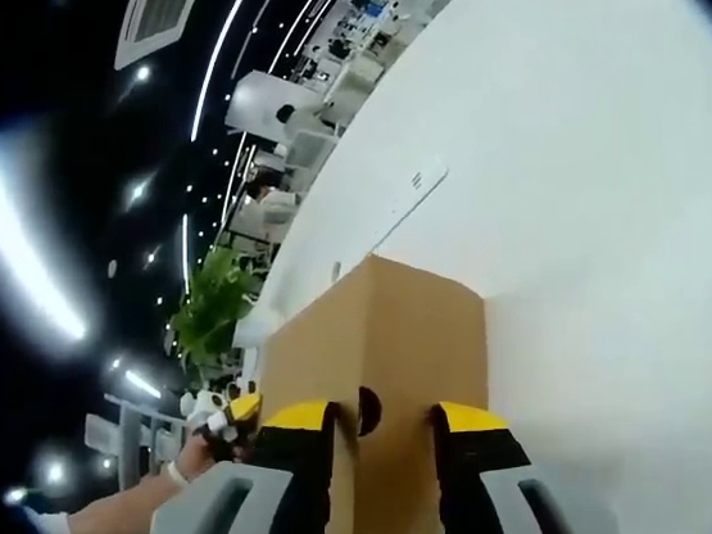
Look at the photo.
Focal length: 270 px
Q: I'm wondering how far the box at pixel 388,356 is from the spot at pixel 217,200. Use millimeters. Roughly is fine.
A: 6457
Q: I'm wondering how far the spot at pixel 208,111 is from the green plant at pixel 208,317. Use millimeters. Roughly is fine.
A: 5049
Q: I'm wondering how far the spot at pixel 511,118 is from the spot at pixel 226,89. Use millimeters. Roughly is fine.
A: 5764
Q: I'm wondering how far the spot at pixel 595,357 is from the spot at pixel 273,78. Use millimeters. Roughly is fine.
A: 6154
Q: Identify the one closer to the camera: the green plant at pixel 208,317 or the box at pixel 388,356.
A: box
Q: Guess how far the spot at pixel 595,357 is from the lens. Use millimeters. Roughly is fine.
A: 87
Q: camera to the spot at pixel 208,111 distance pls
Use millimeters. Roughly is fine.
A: 3875
